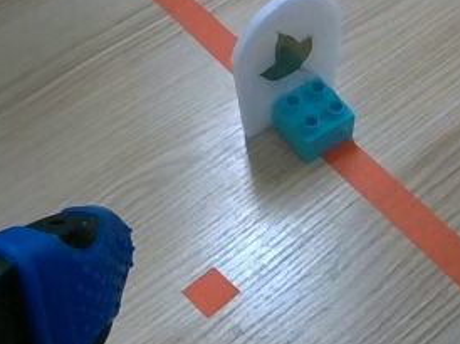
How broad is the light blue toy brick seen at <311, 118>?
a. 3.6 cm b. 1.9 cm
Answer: a. 3.6 cm
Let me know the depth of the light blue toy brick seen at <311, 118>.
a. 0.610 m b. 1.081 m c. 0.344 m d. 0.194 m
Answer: c. 0.344 m
